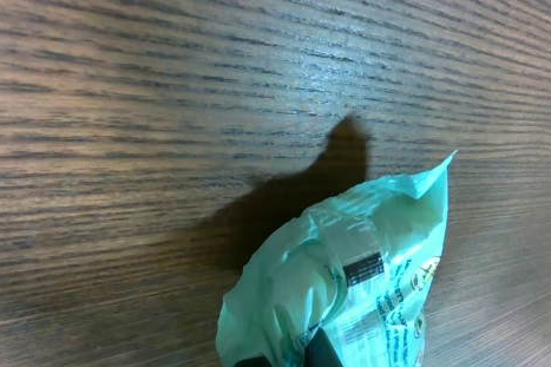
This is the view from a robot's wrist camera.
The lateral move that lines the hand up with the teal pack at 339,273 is 0.012m right.
